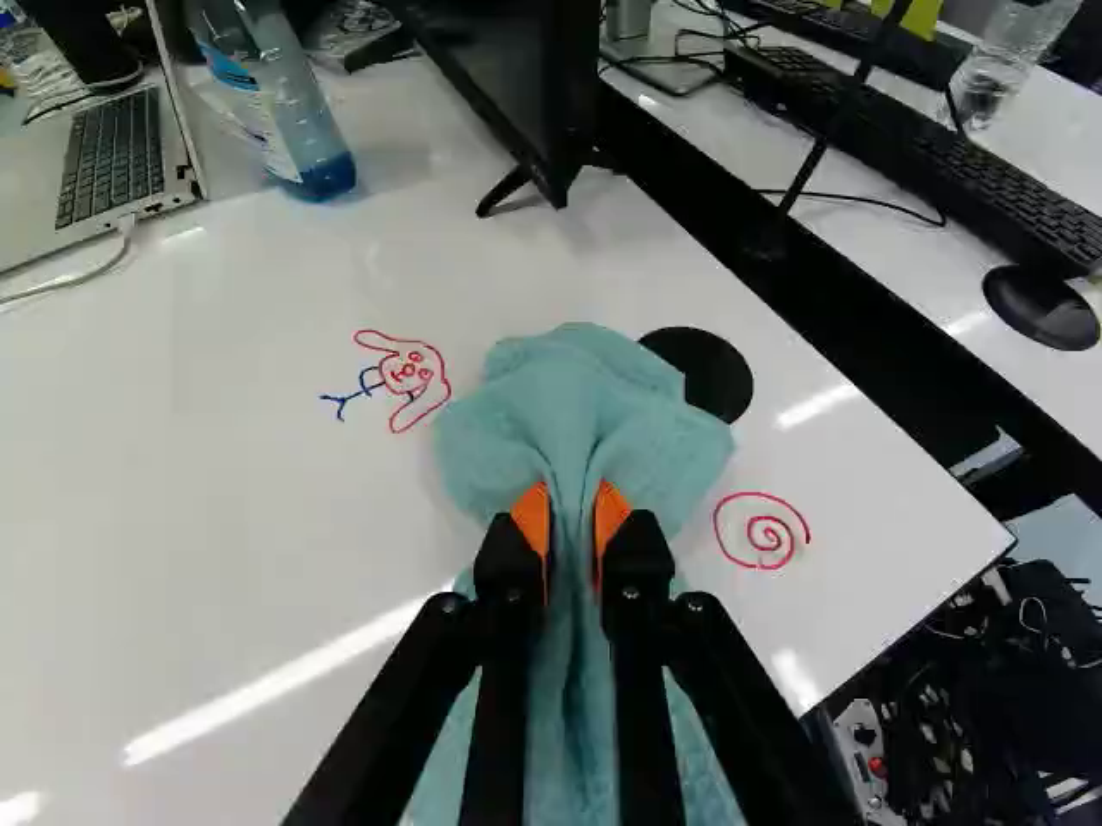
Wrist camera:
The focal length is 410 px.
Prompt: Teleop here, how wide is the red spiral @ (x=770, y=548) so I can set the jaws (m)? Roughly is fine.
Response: Approximately 0.05 m.

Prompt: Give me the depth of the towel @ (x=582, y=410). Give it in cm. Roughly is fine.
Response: Approximately 20 cm.

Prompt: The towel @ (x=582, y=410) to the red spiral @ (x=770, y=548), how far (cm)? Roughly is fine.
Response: Approximately 13 cm.

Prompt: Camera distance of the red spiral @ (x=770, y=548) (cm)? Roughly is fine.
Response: Approximately 23 cm.

